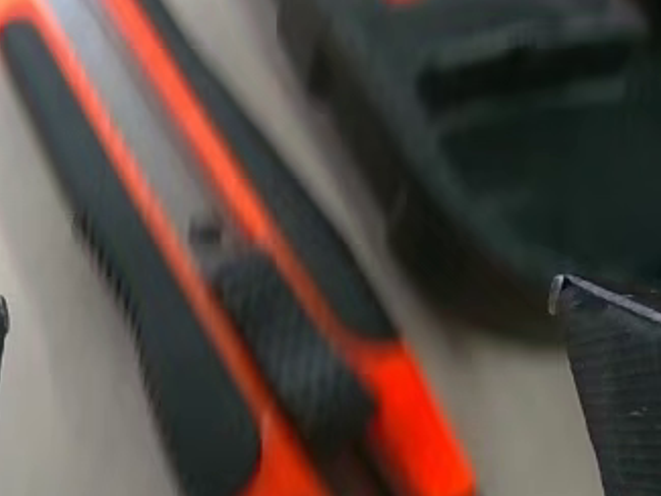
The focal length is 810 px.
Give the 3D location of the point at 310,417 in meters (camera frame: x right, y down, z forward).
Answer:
(-0.003, 0.023, 0.108)

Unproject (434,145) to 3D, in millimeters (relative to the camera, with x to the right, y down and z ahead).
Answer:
(15, -15, 125)

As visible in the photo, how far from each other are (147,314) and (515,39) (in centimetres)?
7.4

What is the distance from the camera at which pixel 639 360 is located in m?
0.09

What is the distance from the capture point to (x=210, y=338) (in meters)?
0.11

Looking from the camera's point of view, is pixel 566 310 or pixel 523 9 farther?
pixel 523 9

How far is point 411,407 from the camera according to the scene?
112mm

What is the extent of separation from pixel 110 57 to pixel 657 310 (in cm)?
9.6

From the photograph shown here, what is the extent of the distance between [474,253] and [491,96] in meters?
0.03

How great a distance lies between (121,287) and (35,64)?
46mm

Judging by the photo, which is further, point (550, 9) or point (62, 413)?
point (550, 9)

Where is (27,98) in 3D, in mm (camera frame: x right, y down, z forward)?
(-51, -26, 131)

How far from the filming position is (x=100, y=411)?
0.363ft

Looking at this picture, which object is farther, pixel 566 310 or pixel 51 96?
pixel 51 96

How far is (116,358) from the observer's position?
11.6 centimetres

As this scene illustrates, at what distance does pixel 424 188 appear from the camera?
0.12 metres

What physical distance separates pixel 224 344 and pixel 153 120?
0.04 m

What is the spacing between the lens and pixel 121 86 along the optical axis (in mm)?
134

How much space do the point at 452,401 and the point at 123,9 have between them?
0.09 meters

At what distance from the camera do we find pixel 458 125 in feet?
0.45

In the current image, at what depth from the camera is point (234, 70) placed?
147 millimetres
